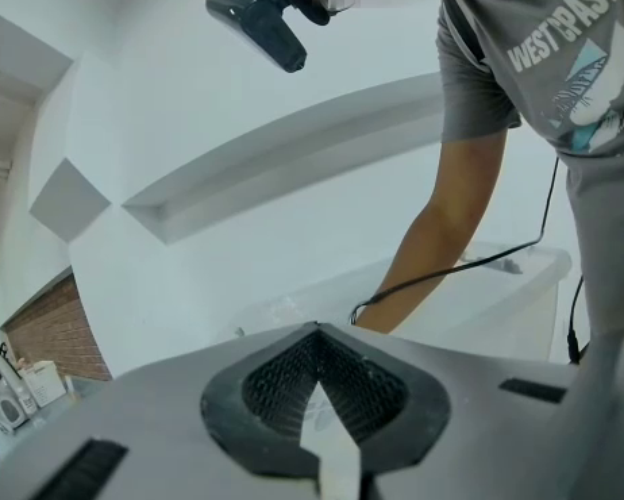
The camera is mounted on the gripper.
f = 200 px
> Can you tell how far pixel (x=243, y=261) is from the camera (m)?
0.616m
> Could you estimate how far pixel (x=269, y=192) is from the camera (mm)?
585mm
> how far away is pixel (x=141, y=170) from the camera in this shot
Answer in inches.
18.3in
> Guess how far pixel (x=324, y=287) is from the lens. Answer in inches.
23.6in
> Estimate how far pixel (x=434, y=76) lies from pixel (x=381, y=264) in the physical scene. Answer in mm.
538mm
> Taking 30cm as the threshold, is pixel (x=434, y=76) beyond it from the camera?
Yes
